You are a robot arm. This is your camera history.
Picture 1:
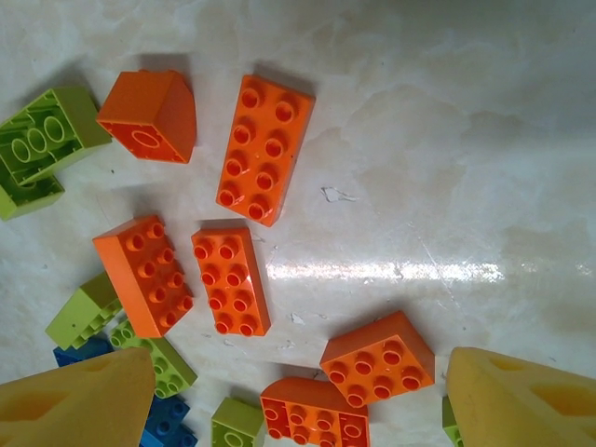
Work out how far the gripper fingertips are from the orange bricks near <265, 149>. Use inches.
Distance from the fingertips to the orange bricks near <265, 149>: 3.8 in.
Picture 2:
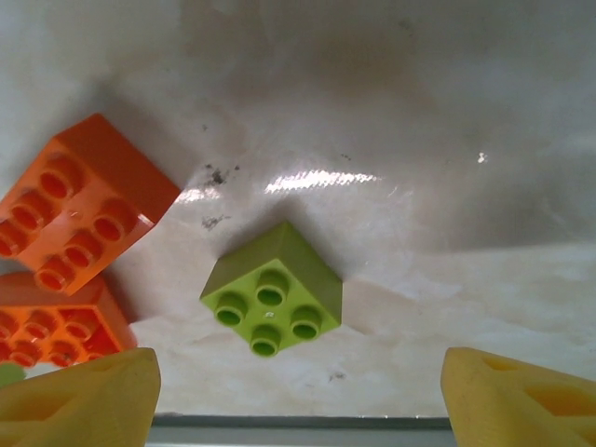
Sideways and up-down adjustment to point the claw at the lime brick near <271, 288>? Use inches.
In the wrist camera view, aligning the jaws with the lime brick near <271, 288> takes a move of 0.3 in left and 0.5 in up.
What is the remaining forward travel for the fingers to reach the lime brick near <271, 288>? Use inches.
Only counting the approach direction, the lime brick near <271, 288> is forward of the fingertip plane by 0.6 in.
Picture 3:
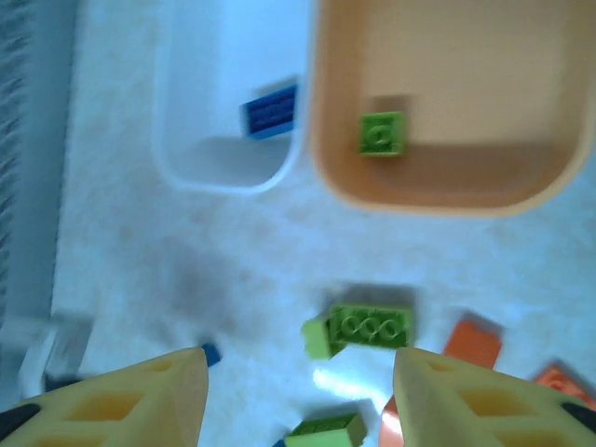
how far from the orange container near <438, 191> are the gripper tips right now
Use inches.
Right now, the orange container near <438, 191> is 8.7 in from the gripper tips.
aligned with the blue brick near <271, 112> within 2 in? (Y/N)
Y
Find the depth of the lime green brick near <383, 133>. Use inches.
Relative to the camera, the lime green brick near <383, 133> sits at a depth of 11.0 in.
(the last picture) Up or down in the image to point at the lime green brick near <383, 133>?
In the gripper's camera frame, the direction toward the lime green brick near <383, 133> is up.
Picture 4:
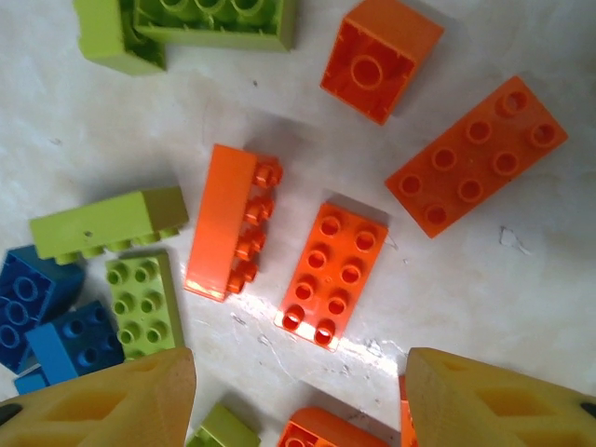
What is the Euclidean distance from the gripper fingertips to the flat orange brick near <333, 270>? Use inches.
Straight-line range from the fingertips to the flat orange brick near <333, 270>: 2.9 in.
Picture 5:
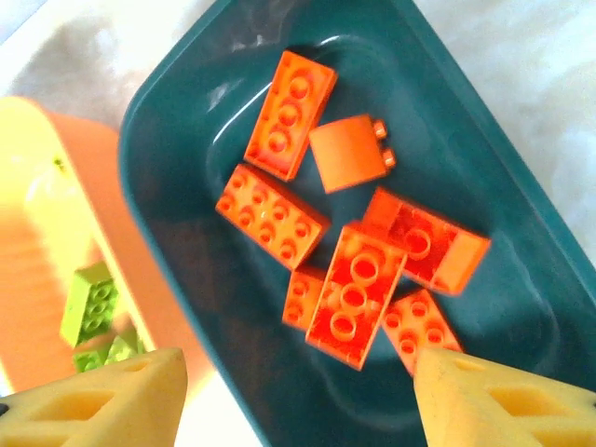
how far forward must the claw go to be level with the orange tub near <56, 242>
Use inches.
The along-axis distance from the fingertips to the orange tub near <56, 242> works out to 8.5 in.
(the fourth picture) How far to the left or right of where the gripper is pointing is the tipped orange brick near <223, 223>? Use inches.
The lateral shift required before the jaws line up with the tipped orange brick near <223, 223> is 1.2 in left.
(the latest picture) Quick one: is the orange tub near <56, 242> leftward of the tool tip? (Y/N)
Y
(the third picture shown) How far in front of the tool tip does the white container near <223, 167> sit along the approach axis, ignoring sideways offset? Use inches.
For the fingertips to be even with the white container near <223, 167>, the arm must advance 12.1 in.
